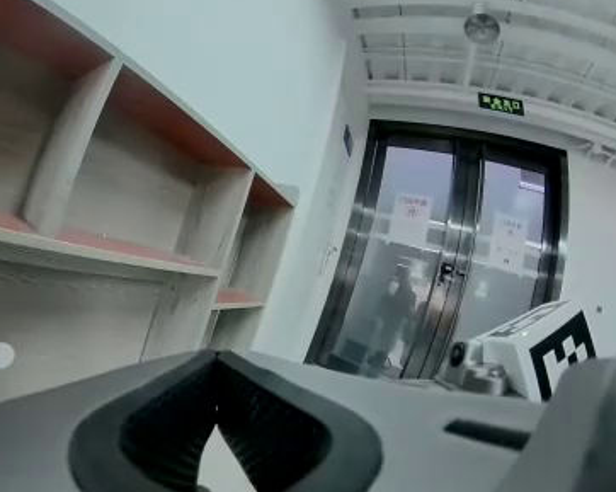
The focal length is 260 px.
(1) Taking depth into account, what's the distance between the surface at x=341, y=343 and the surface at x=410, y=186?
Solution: Approx. 1.60 metres
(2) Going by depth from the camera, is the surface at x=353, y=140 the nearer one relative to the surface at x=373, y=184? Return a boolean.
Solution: True
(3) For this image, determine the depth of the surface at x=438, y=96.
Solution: Approx. 2.04 metres
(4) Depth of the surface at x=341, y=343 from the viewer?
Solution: Approx. 2.44 metres
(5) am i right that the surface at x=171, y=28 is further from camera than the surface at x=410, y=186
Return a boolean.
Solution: False
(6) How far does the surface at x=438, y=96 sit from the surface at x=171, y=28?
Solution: Approx. 2.36 metres
